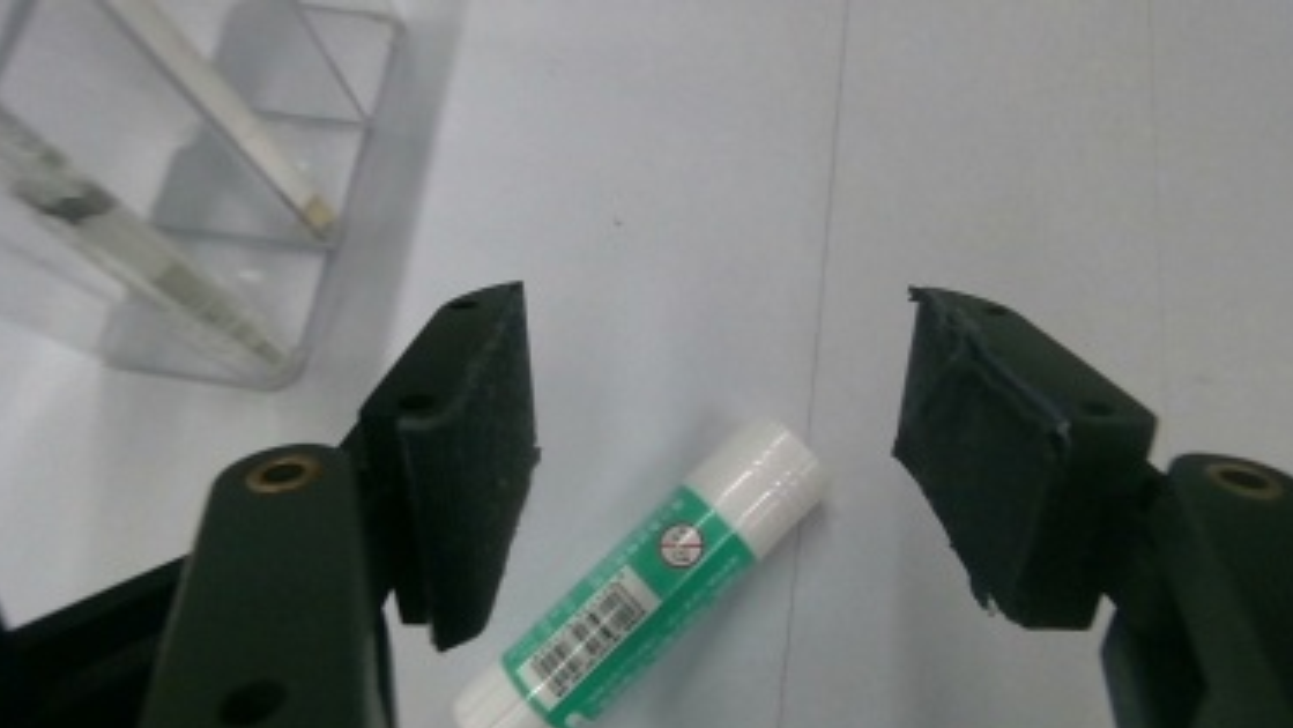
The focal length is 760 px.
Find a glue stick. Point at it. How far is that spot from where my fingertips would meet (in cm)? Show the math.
Where the fingertips would meet: at (701, 383), depth: about 10.8 cm
Glue stick: at (743, 497), depth: about 16.8 cm
Ahead = object depth - fingertip depth = 16.8 - 10.8 = 6.0 cm
Right of the fingertips: about 1.2 cm
Down from the fingertips: about 2.3 cm
Distance = sqrt(ahead^2 + right^2 + down^2) = sqrt(6.0^2 + 1.2^2 + 2.3^2) = 6.5 cm
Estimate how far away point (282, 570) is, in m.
0.064
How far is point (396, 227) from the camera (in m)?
0.217
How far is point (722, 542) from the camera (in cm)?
16.6
